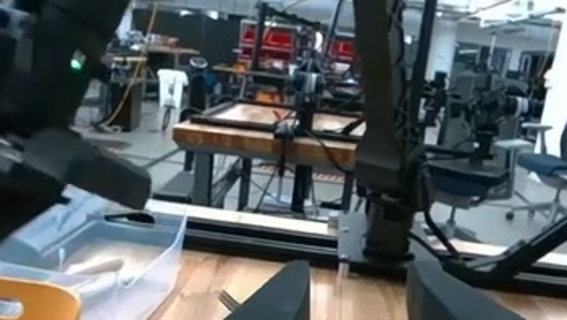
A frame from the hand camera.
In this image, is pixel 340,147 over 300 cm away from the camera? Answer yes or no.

No

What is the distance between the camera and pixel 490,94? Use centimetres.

Estimated at 167.7 cm.

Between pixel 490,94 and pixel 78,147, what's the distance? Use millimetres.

Straight line: 1642 mm.

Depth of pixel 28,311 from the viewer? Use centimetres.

35.2 cm or so.

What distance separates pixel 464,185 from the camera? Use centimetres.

Its depth is about 264.9 cm.

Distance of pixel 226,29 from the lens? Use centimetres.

Pixel 226,29 sits about 462.0 cm away.

